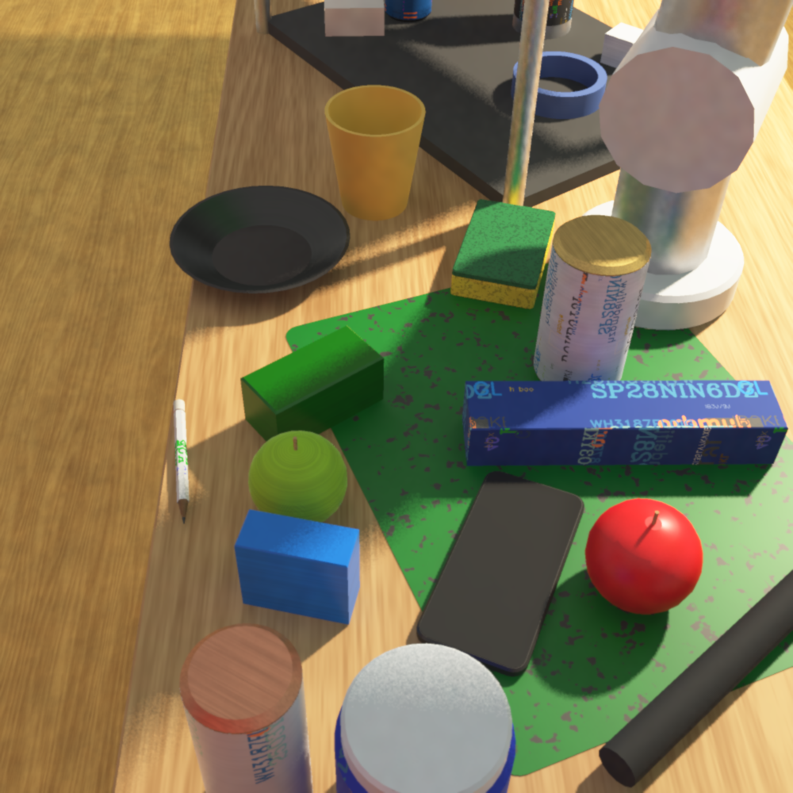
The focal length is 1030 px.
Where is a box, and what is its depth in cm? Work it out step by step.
Position in the image: (298, 566)
Edge pixels: (235, 555), (359, 578)
Span in pixels = √((359 - 235)² + (578 - 555)²) = 126 px
Actual span ≈ 7.5 cm
Depth = focal length × actual span / span in pixels = 1030 × 7.5 / 126 = 61.3 cm
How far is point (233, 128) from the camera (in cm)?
101.1
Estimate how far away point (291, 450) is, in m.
0.635
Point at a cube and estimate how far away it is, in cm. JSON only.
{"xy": [618, 44], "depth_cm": 106.4}
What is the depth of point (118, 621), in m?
1.470
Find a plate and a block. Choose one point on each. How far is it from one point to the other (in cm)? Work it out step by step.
Plate: pixel (259, 239), depth ≈ 87.7 cm
Block: pixel (314, 386), depth ≈ 69.4 cm
Difference in the image plane ≈ 14.2 cm
Depth difference = 87.7 - 69.4 = 18.3 cm
Total distance = √(difference in the image plane² + depth difference²) = √(14.2² + 18.3²) = 23.2 cm
